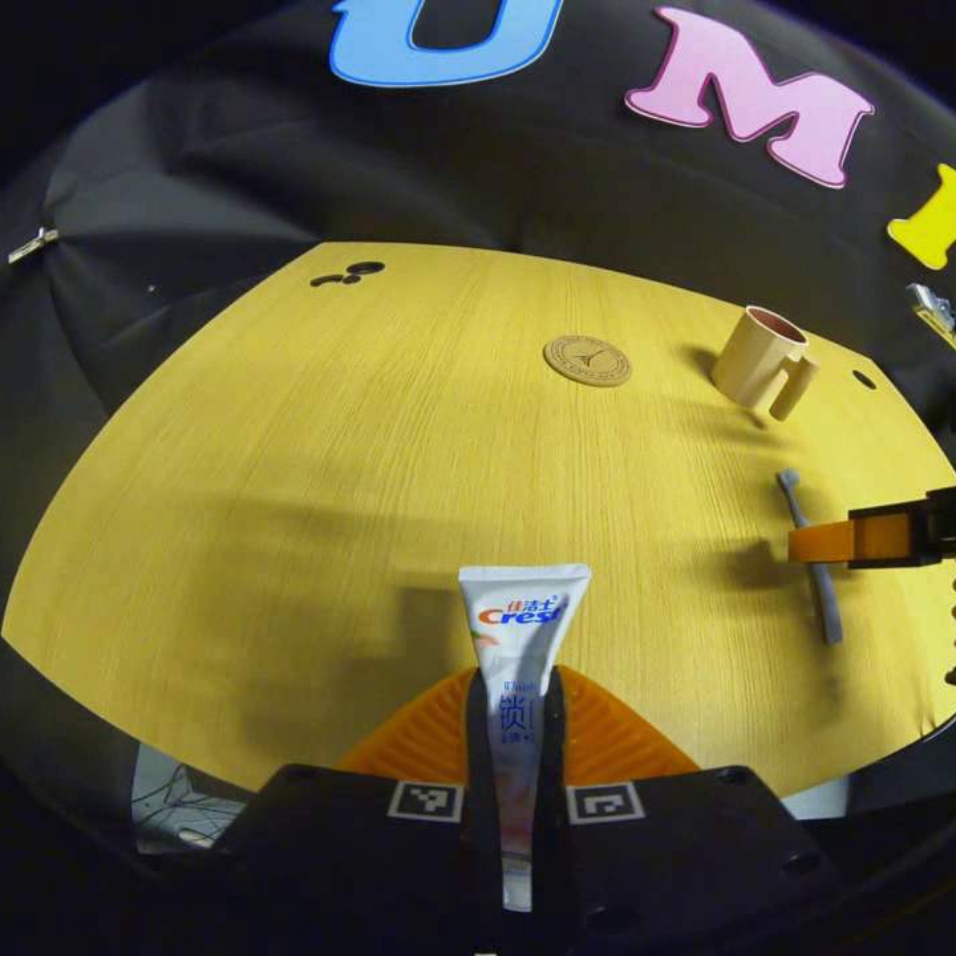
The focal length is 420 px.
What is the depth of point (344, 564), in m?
0.227
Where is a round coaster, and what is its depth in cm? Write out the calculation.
Location: (584, 360)
Edges: (543, 349), (630, 371)
Apparent span = sqrt((630 - 543)^2 + (371 - 349)^2) = 90 px
Physical span: about 9.2 cm
Distance = focal length * physical span / apparent span = 420 * 9.2 / 90 = 42.9 cm
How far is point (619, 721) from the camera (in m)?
0.096
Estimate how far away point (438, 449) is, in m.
0.300
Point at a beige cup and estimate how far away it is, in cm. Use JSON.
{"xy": [762, 369], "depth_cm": 36.9}
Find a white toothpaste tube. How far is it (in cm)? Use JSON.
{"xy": [519, 599], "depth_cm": 12.4}
